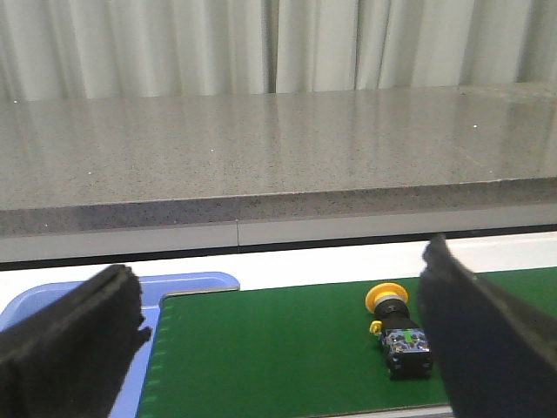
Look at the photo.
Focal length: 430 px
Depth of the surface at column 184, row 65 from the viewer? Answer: The surface at column 184, row 65 lies at roughly 1094 mm from the camera.
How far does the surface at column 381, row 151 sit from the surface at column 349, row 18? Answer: Taking depth into account, the surface at column 349, row 18 and the surface at column 381, row 151 are 500 mm apart.
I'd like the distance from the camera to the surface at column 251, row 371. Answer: Looking through the camera, the surface at column 251, row 371 is about 356 mm away.
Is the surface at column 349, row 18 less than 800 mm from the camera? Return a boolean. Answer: false
